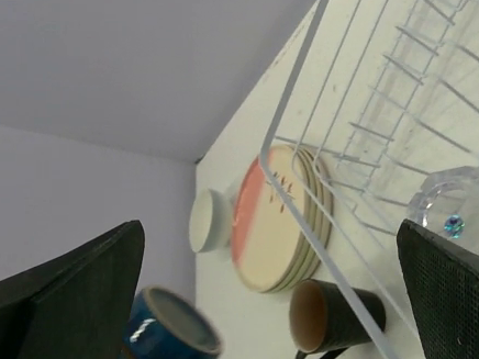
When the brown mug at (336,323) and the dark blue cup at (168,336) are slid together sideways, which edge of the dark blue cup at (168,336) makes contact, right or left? Right.
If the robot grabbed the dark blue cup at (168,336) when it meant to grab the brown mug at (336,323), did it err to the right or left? Left.
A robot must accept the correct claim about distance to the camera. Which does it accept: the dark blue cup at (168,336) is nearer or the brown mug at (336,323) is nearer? The dark blue cup is nearer.
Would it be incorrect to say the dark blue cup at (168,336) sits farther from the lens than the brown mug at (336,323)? Yes.
